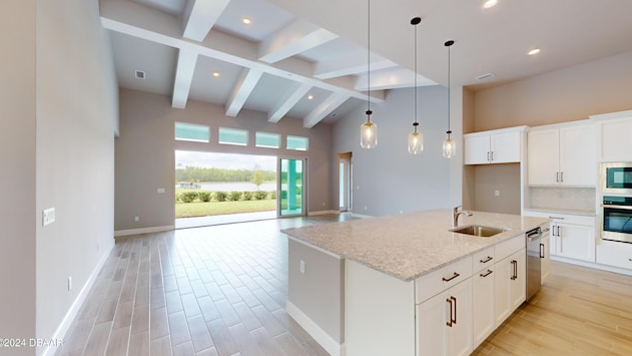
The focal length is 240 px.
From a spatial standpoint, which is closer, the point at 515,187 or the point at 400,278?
the point at 400,278

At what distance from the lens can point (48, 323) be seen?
187cm

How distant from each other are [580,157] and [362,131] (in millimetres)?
4034

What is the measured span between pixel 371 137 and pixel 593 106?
4380mm

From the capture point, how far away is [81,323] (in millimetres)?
2325

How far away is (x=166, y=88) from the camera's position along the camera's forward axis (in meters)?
6.17

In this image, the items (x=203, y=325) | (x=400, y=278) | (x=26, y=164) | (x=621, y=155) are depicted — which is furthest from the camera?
(x=621, y=155)

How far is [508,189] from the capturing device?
5005mm

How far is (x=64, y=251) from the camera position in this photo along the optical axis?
7.43 feet

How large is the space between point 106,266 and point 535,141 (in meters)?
7.72

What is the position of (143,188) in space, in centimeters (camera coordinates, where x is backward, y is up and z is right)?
(-614, -26, -446)

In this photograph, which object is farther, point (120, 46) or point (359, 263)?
point (120, 46)

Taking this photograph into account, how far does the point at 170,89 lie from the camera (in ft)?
20.4

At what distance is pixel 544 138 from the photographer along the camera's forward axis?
171 inches

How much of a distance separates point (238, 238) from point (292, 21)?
182 inches

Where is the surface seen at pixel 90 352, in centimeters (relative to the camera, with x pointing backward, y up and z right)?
(-193, -142, -184)

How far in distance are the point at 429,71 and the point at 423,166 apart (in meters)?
2.88

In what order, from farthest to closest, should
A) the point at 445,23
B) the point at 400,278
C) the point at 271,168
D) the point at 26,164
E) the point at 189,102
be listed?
the point at 271,168
the point at 189,102
the point at 445,23
the point at 26,164
the point at 400,278

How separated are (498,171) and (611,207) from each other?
5.77 feet

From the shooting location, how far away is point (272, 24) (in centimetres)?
416

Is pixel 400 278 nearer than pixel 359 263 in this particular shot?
Yes

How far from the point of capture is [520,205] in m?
4.78

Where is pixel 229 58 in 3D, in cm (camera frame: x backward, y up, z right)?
(-465, 233, -169)
